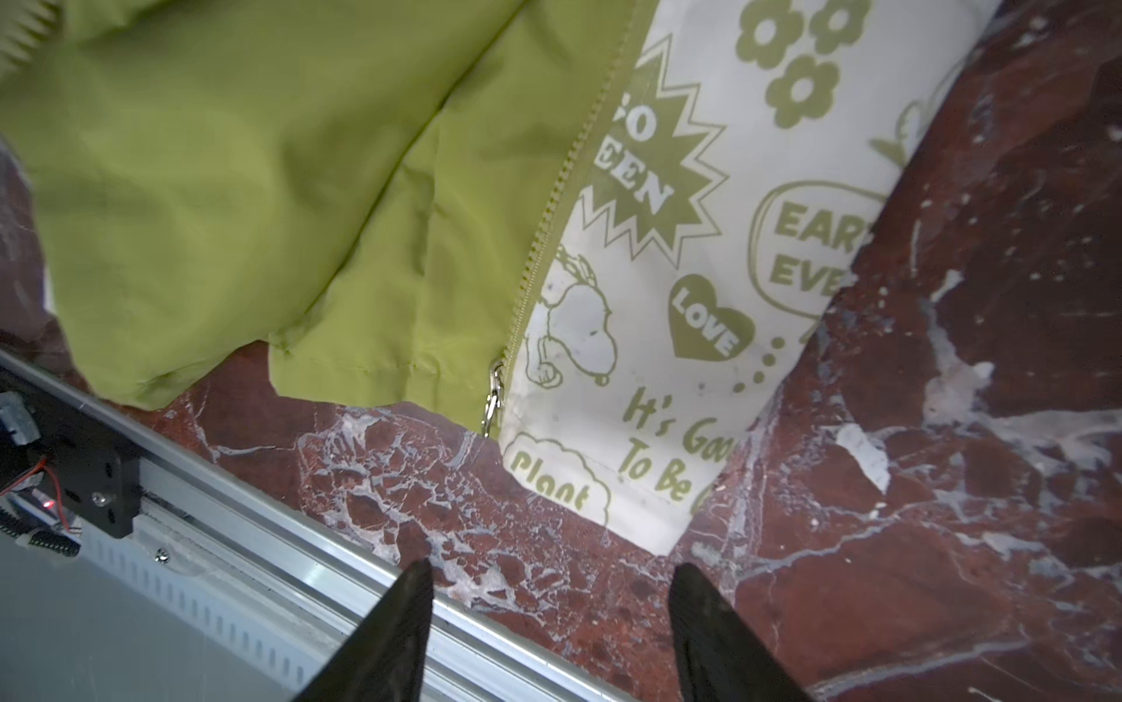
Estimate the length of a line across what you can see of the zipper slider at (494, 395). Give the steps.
True size ≈ 3.6 cm
Opposite edges: (488, 437), (500, 357)
Apparent size = √((500 − 488)² + (437 − 357)²) = 81 px
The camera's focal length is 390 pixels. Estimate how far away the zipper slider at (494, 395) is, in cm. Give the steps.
Depth = focal length × true size ÷ apparent size = 390 × 3.6 ÷ 81 = 17.3 cm
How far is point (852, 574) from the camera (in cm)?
15.2
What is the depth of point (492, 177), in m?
0.15
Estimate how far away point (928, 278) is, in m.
0.12
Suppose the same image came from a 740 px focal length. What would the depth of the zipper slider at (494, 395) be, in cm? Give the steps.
Depth = focal length × true size ÷ apparent size = 740 × 3.6 ÷ 81 = 32.9 cm
